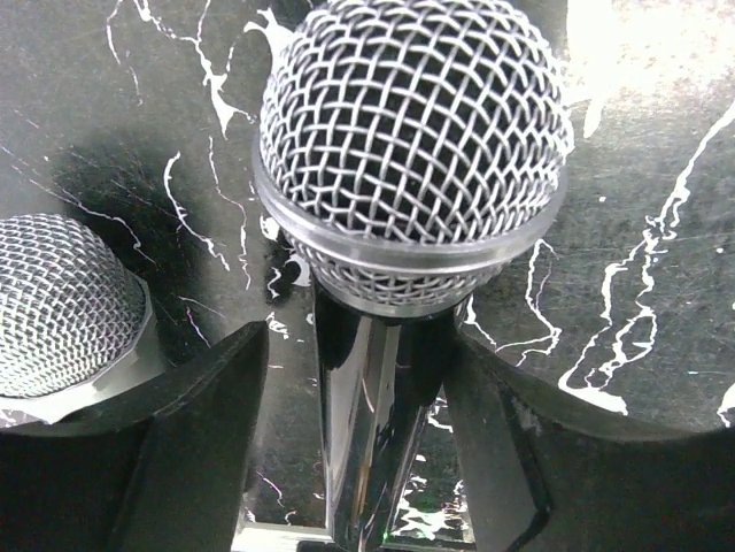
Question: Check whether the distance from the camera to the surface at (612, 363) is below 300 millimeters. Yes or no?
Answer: Yes.

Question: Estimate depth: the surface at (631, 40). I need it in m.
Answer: Maybe 0.084 meters.

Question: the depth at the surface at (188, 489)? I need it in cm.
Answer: Its depth is about 8.3 centimeters.

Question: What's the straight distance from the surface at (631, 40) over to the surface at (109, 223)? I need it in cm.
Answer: Straight line: 13.8 centimeters.

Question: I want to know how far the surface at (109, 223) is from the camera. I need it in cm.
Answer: About 13.4 centimeters from the camera.

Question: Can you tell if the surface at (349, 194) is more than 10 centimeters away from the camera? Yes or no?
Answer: No.

